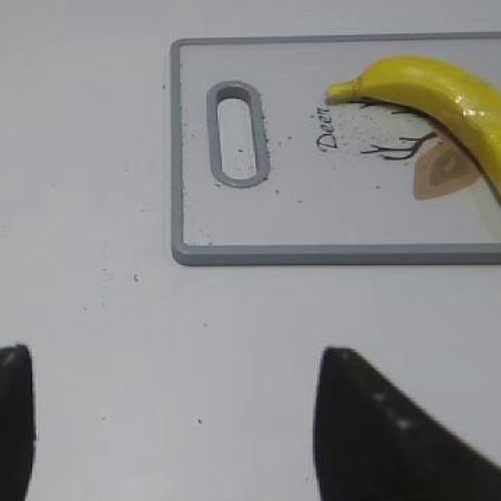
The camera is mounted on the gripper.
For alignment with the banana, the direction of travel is right.
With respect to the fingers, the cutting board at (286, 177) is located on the right.
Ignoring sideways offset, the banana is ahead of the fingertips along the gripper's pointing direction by 34cm.
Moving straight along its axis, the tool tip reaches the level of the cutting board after 34cm.
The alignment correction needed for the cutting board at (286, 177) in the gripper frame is 8cm right and 6cm down.
